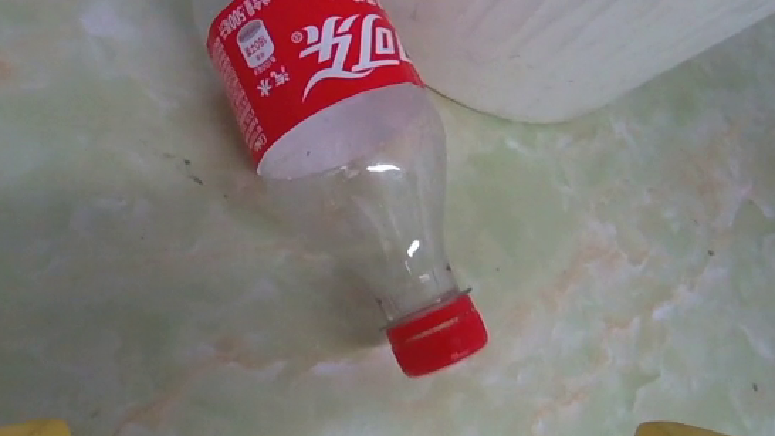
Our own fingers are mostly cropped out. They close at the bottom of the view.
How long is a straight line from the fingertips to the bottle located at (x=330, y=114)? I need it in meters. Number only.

0.095

